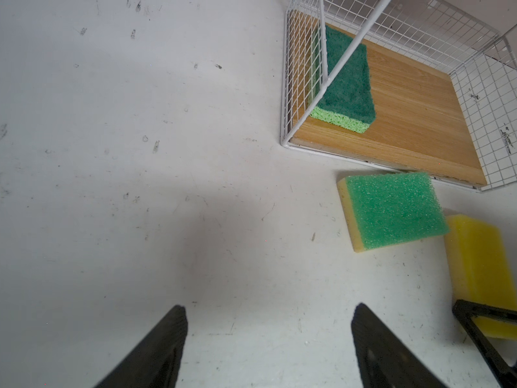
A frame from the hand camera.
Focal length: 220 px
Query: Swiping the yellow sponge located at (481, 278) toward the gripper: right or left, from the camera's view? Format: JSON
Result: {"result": "left"}
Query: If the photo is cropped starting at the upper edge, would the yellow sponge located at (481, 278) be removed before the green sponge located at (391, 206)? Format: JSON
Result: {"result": "no"}
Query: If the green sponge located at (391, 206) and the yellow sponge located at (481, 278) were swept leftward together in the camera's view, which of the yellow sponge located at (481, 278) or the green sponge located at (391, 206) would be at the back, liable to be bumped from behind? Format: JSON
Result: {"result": "the yellow sponge"}
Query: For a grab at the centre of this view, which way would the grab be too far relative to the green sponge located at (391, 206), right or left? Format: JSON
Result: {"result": "left"}
